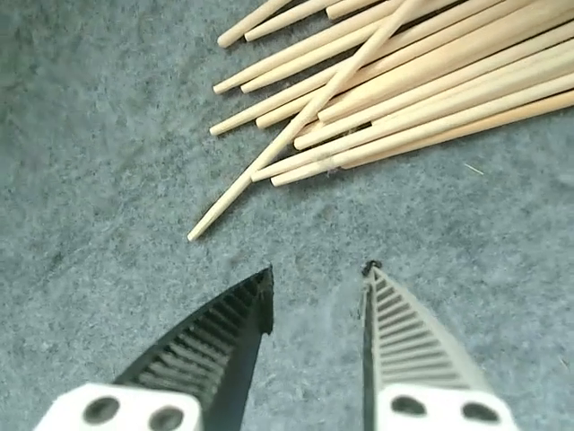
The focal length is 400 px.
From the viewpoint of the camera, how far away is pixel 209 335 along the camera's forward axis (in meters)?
0.098

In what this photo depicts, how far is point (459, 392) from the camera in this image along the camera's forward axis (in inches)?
2.94

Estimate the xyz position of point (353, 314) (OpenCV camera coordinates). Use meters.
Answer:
(0.033, 0.049, 0.202)

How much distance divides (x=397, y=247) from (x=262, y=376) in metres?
0.103

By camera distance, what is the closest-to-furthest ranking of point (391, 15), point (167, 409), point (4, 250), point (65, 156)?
1. point (167, 409)
2. point (391, 15)
3. point (65, 156)
4. point (4, 250)

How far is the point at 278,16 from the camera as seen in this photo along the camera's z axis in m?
0.179

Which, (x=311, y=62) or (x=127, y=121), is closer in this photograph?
(x=311, y=62)

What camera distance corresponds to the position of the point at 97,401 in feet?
0.244

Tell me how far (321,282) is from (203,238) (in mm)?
66

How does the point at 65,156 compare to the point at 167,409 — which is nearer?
the point at 167,409

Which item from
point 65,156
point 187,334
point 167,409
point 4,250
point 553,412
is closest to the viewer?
point 167,409

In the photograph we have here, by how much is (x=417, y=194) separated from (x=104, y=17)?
176 mm

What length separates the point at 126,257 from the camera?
0.228m

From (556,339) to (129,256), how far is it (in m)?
0.216

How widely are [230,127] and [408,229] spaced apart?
0.097 metres

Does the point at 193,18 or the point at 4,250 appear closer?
the point at 193,18

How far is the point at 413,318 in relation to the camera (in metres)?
0.099

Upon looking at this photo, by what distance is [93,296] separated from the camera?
0.784ft

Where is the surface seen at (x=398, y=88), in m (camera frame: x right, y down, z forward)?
(0.048, -0.054, 0.173)

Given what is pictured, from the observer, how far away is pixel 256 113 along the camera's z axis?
0.626 feet

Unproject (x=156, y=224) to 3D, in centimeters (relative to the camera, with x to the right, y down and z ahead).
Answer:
(-7.1, 0.5, 21.9)

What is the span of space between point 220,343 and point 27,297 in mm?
213

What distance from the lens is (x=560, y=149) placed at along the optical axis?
6.55 inches
